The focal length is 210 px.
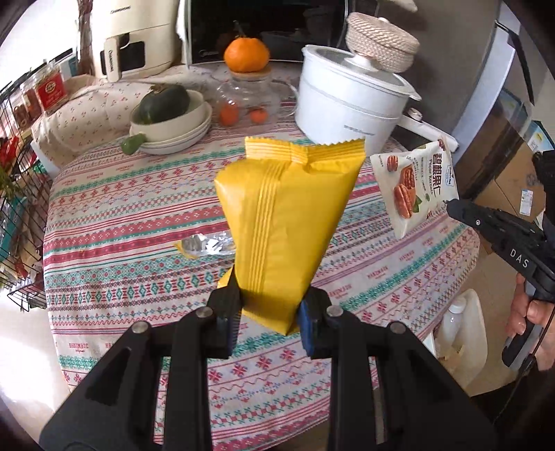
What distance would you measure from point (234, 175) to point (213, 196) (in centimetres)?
24.9

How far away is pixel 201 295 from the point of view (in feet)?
0.76

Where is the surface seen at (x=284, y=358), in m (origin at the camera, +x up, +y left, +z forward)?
(-0.155, -0.018, 0.200)

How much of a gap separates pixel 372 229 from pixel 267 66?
0.36 m

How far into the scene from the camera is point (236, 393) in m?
0.17

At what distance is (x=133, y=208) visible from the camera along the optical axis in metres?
0.28

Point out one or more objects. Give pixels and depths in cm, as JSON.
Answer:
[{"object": "patterned tablecloth", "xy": [114, 222], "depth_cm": 26.4}, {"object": "dark green squash", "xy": [162, 102], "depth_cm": 30.3}, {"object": "orange", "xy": [246, 53], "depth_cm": 28.1}]

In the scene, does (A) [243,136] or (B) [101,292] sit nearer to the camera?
(B) [101,292]

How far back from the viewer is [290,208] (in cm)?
7.4

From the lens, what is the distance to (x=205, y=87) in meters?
0.37

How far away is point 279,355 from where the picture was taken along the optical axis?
202mm

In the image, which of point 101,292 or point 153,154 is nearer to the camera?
point 101,292

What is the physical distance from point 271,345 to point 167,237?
0.19m

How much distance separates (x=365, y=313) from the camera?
0.24m

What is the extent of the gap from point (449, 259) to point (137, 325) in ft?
1.49

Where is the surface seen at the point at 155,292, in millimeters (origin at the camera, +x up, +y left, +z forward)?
(-90, 137, 222)

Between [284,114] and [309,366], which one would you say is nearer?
[309,366]

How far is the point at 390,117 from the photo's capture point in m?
0.31
